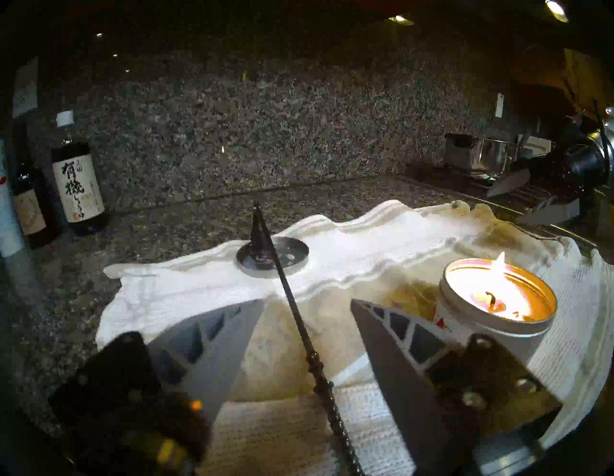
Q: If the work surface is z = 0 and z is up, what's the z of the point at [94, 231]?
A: It's 0.0 cm up.
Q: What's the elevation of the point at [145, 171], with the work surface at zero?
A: Its height is 7.5 cm.
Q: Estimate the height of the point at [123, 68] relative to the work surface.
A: Its height is 27.0 cm.
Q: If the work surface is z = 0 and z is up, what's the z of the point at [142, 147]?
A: It's 12.1 cm up.
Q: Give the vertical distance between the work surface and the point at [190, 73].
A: It's 25.0 cm up.
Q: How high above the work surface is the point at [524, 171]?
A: Its height is 10.1 cm.
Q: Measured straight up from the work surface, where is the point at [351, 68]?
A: Its height is 28.2 cm.
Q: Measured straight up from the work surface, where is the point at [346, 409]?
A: Its height is 1.5 cm.
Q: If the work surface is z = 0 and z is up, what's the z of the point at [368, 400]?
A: Its height is 1.6 cm.
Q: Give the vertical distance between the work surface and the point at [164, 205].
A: Its height is 0.0 cm.
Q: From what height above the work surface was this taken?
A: The camera is at 14.6 cm.
